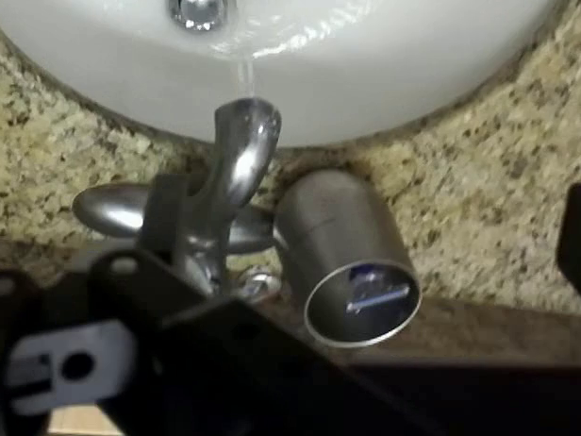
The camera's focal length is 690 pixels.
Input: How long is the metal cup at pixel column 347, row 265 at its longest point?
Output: 12.3 centimetres.
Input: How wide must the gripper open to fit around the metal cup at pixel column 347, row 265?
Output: 8.1 centimetres.
